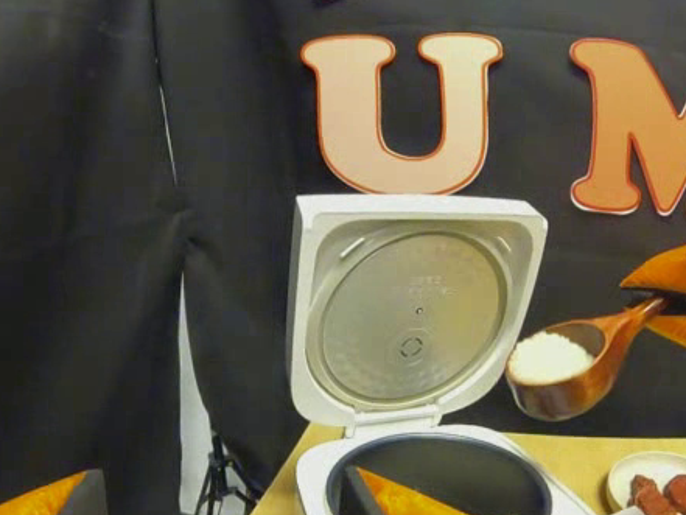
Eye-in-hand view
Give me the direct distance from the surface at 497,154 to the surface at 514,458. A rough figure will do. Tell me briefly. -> About 50 cm.
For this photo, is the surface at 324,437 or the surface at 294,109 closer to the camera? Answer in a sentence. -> The surface at 324,437 is the nearer one.
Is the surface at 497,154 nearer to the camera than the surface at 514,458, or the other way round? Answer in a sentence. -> The surface at 514,458 is closest.
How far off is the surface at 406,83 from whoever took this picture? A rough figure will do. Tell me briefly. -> Roughly 77 cm from the viewpoint.
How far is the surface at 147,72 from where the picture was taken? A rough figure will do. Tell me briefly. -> Close to 82 cm.
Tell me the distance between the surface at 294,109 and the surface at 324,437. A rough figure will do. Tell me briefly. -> About 65 cm apart.
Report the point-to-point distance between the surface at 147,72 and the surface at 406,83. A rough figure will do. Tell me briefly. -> ~47 cm
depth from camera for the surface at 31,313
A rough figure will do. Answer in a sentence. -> The camera is 58 cm from the surface at 31,313.
